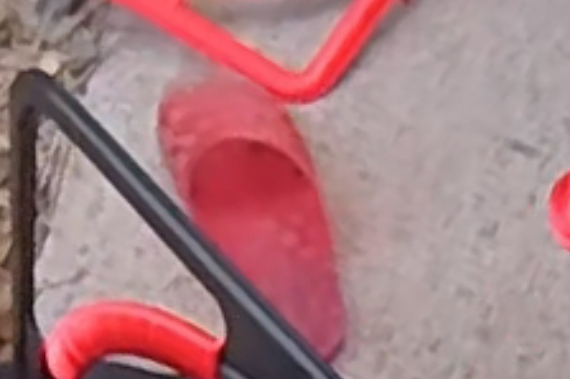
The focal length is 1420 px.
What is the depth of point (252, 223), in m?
0.91
